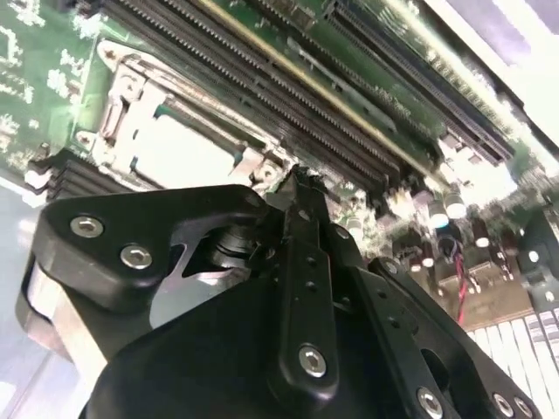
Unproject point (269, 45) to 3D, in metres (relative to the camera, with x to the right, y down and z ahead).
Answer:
(-0.003, -0.056, 0.118)

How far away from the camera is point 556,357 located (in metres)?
0.144

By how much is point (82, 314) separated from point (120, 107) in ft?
0.364

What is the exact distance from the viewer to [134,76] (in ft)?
0.455

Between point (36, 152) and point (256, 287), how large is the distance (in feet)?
0.572

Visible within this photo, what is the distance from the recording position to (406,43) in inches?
4.59

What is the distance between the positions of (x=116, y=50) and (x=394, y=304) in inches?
5.35

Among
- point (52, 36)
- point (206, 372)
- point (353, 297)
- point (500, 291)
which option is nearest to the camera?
point (206, 372)

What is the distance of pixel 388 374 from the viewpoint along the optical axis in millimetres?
67

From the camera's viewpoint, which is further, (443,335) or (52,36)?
(52,36)

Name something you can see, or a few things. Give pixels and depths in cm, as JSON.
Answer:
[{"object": "cover", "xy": [123, 104], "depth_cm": 14.9}, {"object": "cpu", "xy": [184, 148], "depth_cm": 15.8}]

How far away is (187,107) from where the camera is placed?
0.480ft

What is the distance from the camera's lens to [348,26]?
0.107 metres

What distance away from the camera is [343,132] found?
0.146 metres

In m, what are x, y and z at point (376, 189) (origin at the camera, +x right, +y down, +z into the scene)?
(0.045, -0.008, 0.158)

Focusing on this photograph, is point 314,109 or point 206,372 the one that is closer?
point 206,372

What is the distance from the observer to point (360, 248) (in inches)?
7.89

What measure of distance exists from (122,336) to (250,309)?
0.084 feet
